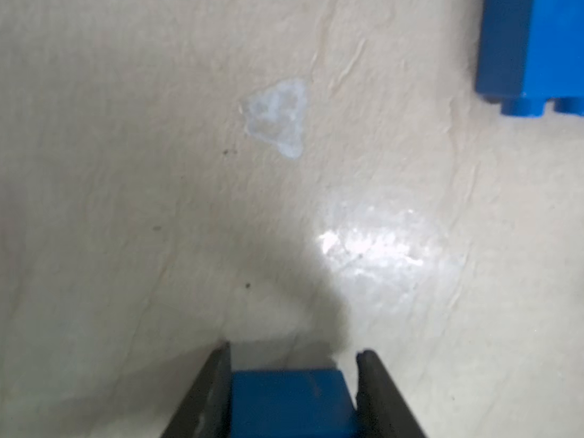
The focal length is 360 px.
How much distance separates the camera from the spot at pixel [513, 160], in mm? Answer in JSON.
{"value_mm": 98}

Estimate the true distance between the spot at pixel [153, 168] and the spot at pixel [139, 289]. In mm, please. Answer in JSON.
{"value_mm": 29}

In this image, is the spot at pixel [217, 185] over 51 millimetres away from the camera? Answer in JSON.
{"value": true}

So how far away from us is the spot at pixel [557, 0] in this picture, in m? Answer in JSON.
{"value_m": 0.071}

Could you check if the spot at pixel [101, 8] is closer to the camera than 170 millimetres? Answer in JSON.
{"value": true}

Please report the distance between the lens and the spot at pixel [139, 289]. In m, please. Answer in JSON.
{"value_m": 0.091}

